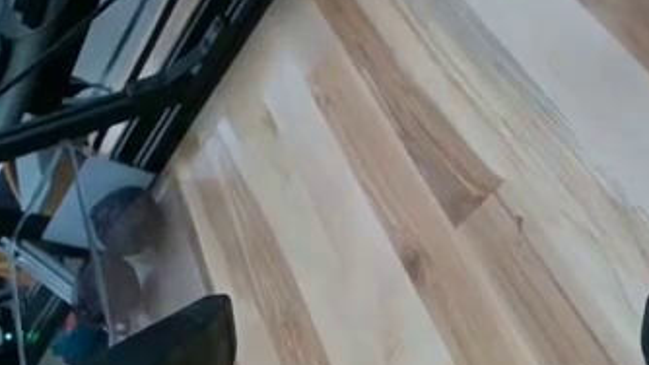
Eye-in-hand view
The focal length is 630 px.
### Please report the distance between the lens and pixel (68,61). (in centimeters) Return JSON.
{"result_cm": 71.8}

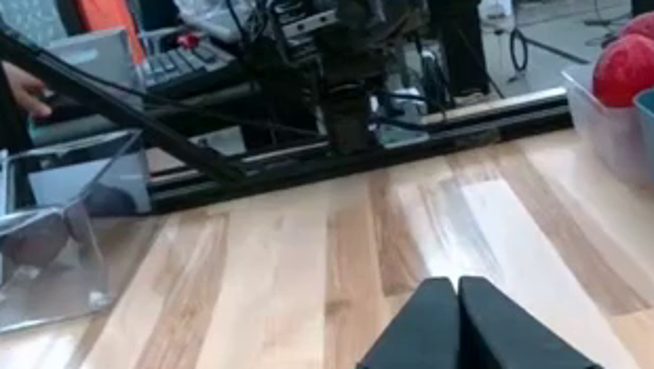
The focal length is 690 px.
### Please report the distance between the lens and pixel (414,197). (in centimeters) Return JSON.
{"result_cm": 62.4}

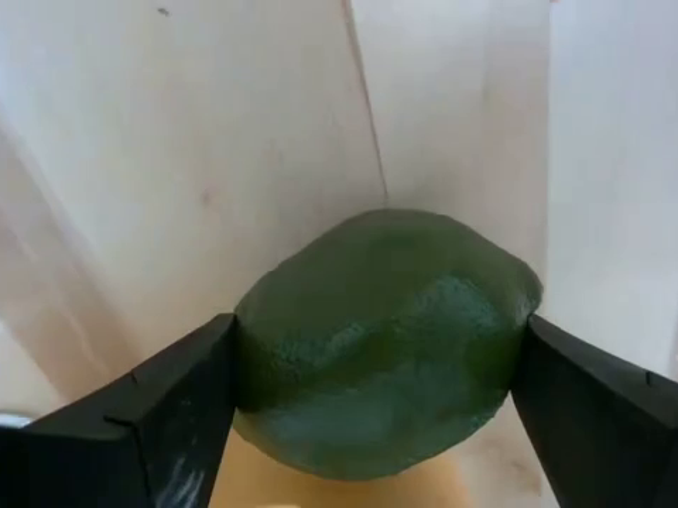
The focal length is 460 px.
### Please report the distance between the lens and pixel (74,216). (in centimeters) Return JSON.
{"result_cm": 12.8}

